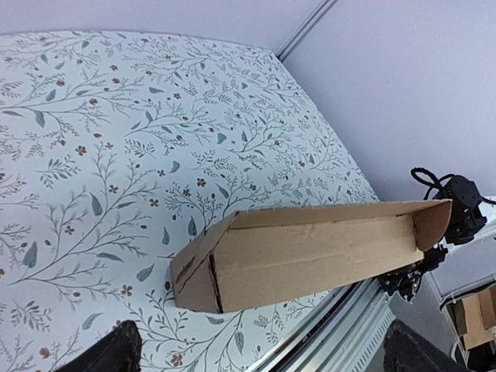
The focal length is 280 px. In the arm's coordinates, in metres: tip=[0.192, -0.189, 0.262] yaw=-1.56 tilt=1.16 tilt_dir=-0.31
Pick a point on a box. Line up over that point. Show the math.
Box: at (258, 258)
Spot straight below the gripper: (129, 350)
Error right in the image ≈ 0.047 m
Error up in the image ≈ 0.069 m
Image right, in the arm's axes = (cos(yaw), sin(yaw)) = (cos(-1.56), sin(-1.56)) = (0.011, -1.000)
Image up, in the arm's axes = (-sin(yaw), cos(yaw)) = (1.000, 0.011)
Move = error right × image right + error up × image up = 0.047 × (0.011, -1.000) + 0.069 × (1.000, 0.011) = (0.070, -0.046) m
Target = tip + move = (0.192, -0.189) + (0.070, -0.046) = (0.262, -0.235) m
Length of the move = √(0.070² + (-0.046)²) = 0.084 m
Lined up before the move (within 0.02 m)? 0.084 ≥ 0.02, so no
